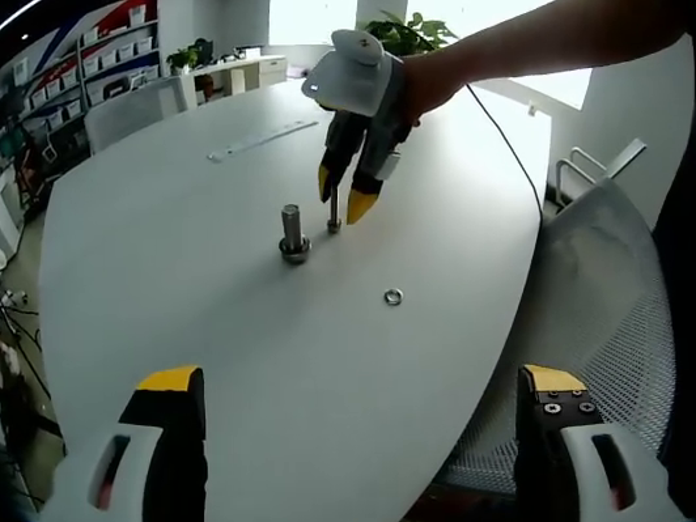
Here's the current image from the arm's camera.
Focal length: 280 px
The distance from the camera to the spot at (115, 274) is 28 centimetres.
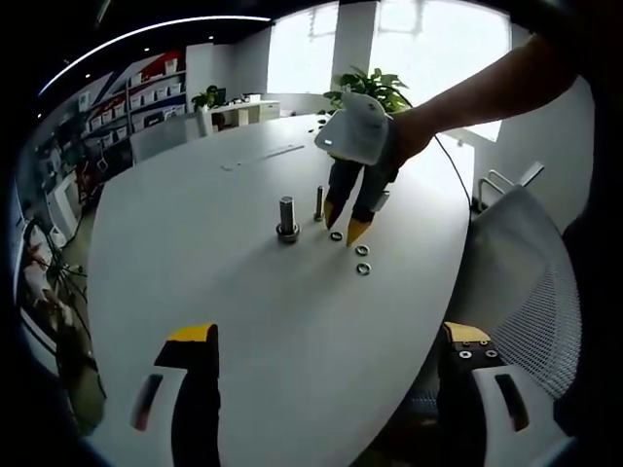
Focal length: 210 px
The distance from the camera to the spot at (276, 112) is 288 centimetres.
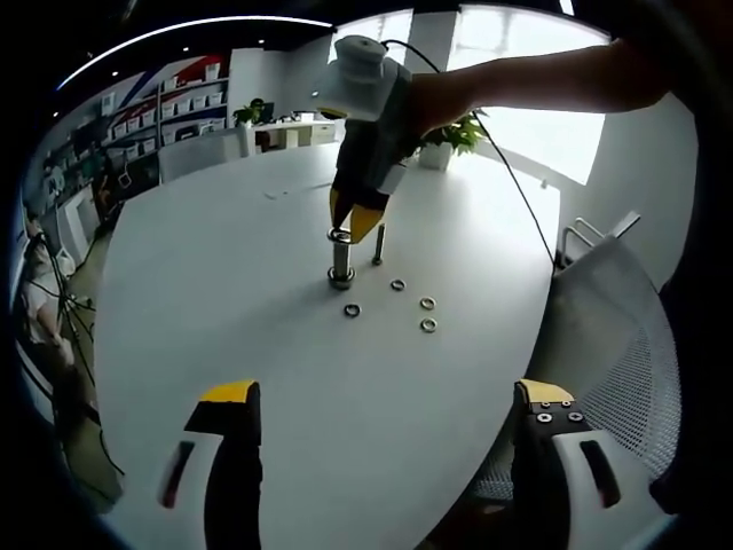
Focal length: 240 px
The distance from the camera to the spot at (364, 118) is 17 centimetres.
